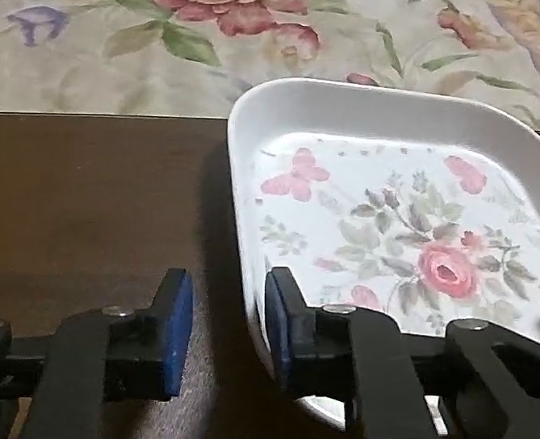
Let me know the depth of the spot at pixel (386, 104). 24.6 centimetres
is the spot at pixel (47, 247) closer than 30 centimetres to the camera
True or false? true
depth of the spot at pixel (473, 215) 23.1 centimetres
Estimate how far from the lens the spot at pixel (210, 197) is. 21.5 centimetres
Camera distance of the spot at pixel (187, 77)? 70.3 centimetres
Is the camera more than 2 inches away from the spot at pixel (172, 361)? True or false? true
